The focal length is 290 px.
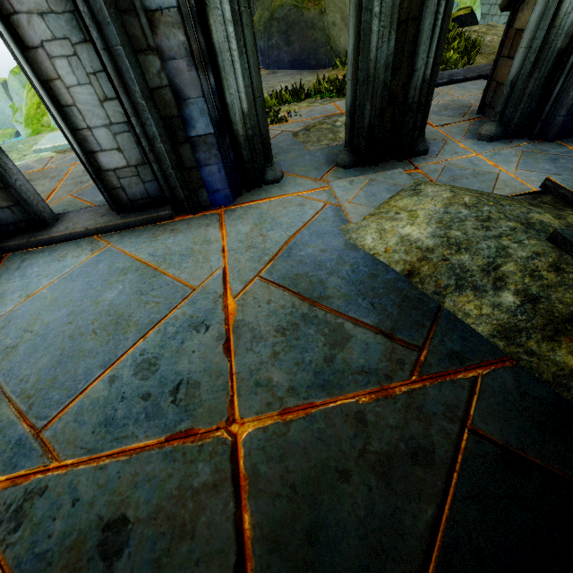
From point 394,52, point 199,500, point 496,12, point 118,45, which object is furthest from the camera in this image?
point 496,12

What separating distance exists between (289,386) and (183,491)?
88cm

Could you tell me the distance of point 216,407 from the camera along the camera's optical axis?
2.00 metres

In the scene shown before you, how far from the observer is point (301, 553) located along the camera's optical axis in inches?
57.2

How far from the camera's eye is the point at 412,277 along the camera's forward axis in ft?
8.49

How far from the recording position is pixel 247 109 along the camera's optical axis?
3322 mm

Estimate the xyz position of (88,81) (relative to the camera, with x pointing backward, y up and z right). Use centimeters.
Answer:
(-273, 196, -189)

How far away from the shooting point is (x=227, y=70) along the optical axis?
3010 mm

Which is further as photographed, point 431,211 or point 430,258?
point 431,211

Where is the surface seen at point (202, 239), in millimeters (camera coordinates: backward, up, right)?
(-3357, 551, -981)

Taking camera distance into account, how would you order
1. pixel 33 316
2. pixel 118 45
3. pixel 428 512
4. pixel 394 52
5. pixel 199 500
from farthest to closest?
1. pixel 394 52
2. pixel 33 316
3. pixel 118 45
4. pixel 199 500
5. pixel 428 512

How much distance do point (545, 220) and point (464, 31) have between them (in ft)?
28.7

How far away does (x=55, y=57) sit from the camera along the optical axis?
257cm

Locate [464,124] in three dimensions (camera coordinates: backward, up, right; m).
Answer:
(-4.75, 2.68, 2.94)

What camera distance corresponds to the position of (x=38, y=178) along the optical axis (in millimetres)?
5152

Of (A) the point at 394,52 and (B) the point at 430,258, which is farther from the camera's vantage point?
(A) the point at 394,52

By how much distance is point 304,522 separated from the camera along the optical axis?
1.54 metres

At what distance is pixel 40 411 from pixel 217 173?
2859 mm

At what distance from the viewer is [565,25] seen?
3301mm

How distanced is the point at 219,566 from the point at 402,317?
1.95m

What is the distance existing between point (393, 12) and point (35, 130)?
11872mm

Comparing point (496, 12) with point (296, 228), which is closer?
point (296, 228)

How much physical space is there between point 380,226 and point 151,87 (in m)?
2.63
